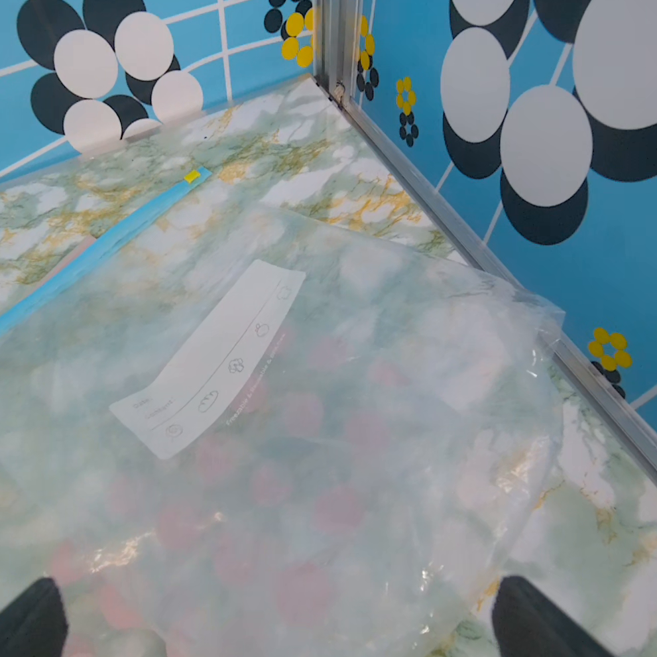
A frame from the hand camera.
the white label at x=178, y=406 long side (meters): 0.169
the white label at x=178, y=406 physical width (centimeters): 5.5
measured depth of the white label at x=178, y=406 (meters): 0.303
